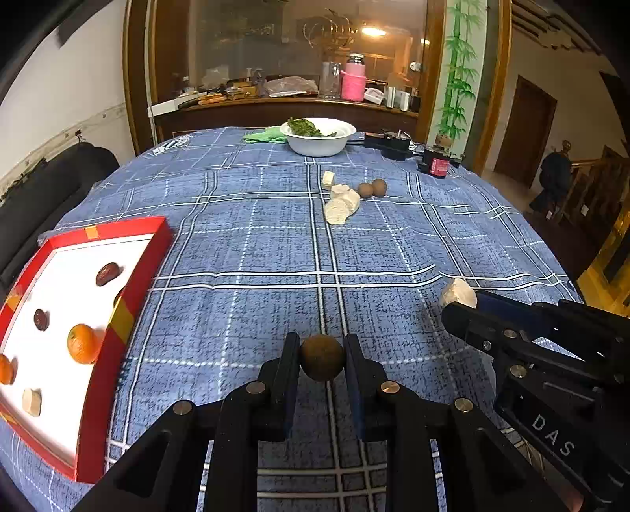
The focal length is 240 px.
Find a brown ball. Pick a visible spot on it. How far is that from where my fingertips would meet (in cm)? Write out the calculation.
Where the fingertips would meet: pixel (315, 343), depth: about 13.1 cm
Brown ball: pixel (322, 356), depth: about 10.6 cm
Forward = object depth - fingertip depth = 10.6 - 13.1 = -2.5 cm
Right of the fingertips: about 0.3 cm
Down from the fingertips: about 0.0 cm
Total distance = sqrt(forward^2 + right^2 + down^2) = sqrt((-2.5)^2 + 0.3^2 + 0.0^2) = 2.5 cm
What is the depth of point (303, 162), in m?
0.399
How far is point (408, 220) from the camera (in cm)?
28.0
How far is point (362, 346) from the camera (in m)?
0.162
